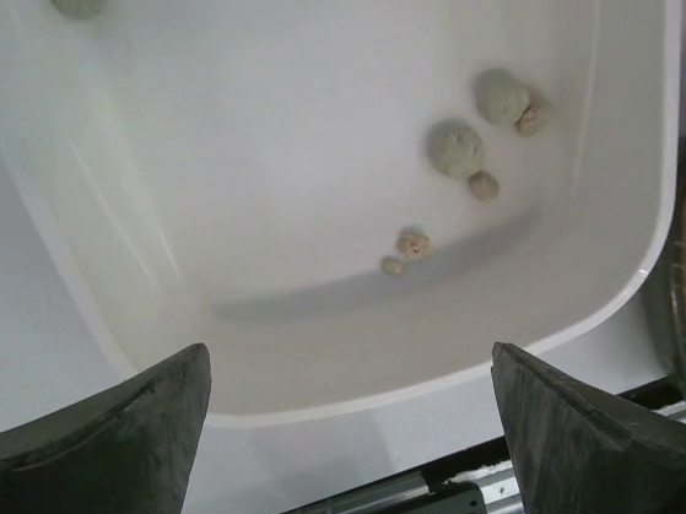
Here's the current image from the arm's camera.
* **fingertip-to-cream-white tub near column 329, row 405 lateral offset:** 1.3 centimeters to the left
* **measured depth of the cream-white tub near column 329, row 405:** 27.0 centimeters
